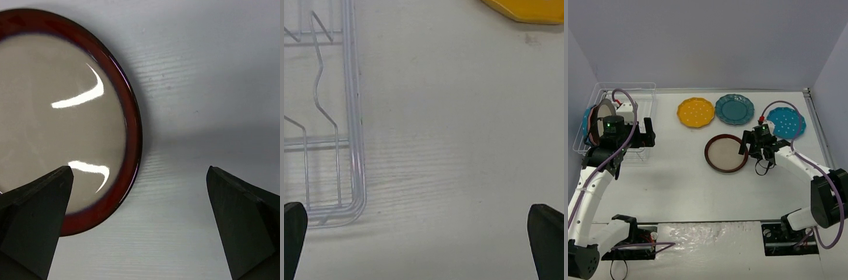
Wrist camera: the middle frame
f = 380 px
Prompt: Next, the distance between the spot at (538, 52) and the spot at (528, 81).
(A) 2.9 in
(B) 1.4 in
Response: B

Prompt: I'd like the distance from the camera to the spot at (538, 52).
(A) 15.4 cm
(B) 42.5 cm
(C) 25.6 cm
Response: B

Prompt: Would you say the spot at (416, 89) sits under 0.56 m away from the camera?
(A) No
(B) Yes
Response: B

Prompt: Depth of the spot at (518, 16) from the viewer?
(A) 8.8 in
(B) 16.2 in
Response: B

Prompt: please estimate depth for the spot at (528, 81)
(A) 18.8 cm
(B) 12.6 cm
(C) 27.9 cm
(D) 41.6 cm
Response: D

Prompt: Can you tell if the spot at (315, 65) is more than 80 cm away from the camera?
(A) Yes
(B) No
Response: B

